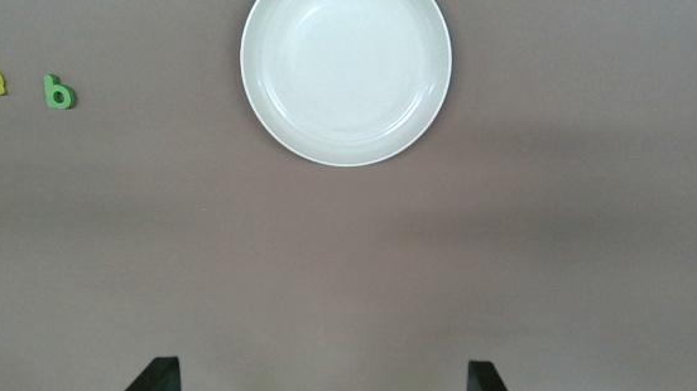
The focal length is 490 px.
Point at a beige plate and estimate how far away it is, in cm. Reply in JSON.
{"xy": [346, 58], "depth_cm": 47.3}
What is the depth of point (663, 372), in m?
0.61
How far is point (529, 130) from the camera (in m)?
0.50
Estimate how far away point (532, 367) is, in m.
0.61
